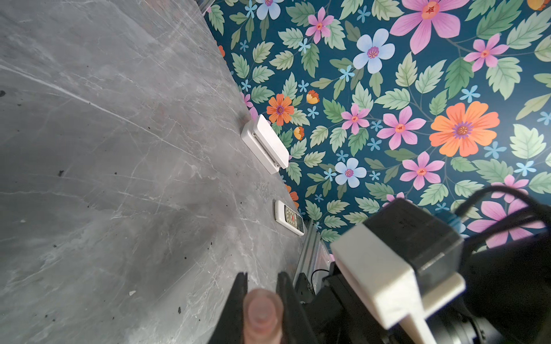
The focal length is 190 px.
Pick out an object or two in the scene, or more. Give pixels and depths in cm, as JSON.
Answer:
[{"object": "pale translucent cap", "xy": [262, 315], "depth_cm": 7.6}]

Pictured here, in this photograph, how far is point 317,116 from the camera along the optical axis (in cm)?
56.9

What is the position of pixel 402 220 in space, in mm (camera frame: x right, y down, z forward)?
(64, 20, 89)

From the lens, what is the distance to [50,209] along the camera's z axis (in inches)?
6.79

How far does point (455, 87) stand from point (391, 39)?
177 mm

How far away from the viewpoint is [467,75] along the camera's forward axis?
0.421m

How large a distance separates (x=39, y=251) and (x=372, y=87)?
2.082 feet

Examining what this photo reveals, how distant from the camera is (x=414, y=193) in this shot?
53.3 cm

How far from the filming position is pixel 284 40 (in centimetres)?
53.4

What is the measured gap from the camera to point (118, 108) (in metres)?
0.253

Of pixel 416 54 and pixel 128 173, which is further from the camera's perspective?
pixel 416 54

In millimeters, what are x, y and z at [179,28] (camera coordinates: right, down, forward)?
(-188, -304, 427)

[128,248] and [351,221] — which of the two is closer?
[128,248]

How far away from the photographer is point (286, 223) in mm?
491

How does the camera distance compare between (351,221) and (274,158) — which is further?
(351,221)

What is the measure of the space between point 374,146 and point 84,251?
61.1cm

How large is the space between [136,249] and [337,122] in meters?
0.537

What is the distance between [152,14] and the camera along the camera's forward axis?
373mm
